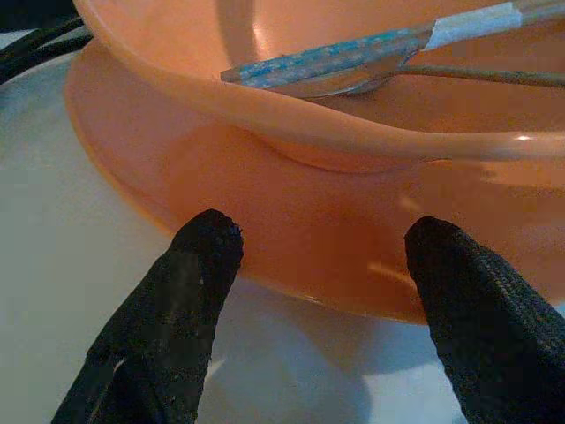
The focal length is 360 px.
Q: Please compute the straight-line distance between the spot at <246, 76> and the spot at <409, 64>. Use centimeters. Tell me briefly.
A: It comes to 6.6cm.
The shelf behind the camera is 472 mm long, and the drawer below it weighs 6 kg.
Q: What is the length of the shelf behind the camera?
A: 472 mm
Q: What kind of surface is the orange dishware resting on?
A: A smooth, pale surface
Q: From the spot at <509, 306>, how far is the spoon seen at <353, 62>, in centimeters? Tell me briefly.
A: That's roughly 9.3cm.
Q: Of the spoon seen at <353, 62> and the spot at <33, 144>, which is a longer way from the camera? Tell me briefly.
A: The spot at <33, 144> is more distant.
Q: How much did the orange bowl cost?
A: I can't tell its price from the photo.
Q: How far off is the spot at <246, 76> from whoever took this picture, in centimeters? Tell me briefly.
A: Roughly 11.9cm from the viewpoint.
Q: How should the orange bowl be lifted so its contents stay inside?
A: Grip it firmly and keep it level
